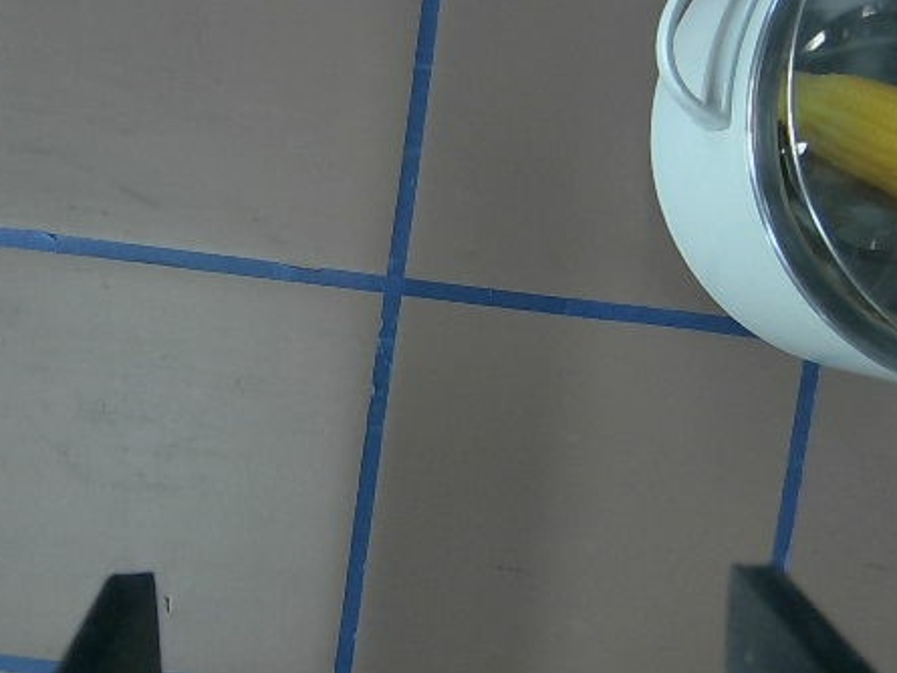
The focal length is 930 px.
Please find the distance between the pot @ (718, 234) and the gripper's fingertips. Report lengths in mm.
325 mm
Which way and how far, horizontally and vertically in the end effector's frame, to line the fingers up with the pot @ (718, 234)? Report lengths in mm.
right by 155 mm / up by 38 mm
